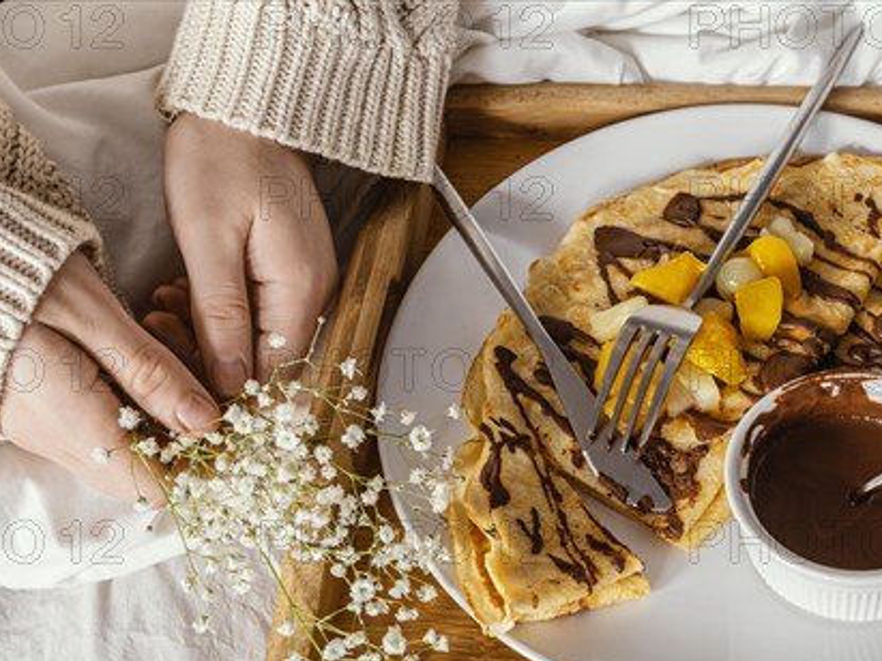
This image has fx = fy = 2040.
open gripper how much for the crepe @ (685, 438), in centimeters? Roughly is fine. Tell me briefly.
Probably around 12 cm.
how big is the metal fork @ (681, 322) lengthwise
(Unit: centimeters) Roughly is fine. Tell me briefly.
19 cm or so.
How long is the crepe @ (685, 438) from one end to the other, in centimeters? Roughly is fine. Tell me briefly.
Roughly 23 cm at its longest.
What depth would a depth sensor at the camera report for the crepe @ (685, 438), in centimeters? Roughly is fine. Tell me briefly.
Roughly 79 cm.
